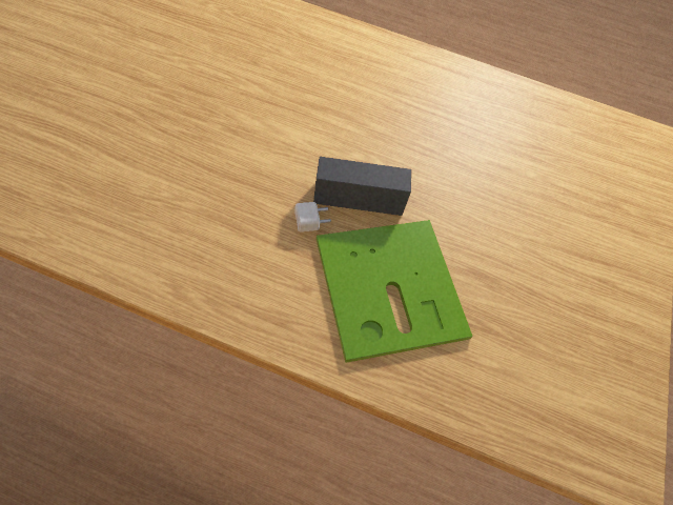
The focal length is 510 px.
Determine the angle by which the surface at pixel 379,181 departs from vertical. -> 89 deg.
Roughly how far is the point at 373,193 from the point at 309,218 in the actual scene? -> 9.0 cm.
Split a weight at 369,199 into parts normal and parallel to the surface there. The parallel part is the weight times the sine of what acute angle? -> 90 deg.
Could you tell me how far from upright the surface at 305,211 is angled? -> 90 deg.
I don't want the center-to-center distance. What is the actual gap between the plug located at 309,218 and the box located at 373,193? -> 1.0 cm.
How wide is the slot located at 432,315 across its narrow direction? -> 1.8 cm.
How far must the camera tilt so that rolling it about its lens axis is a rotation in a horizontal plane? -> 31 deg.
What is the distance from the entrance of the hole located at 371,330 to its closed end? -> 0.5 cm.
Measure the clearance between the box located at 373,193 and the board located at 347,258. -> 1.8 cm.
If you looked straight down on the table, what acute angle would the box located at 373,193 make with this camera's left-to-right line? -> 5 deg.
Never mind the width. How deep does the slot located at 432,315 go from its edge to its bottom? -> 0.3 cm.
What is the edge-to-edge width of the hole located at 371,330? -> 2.7 cm.
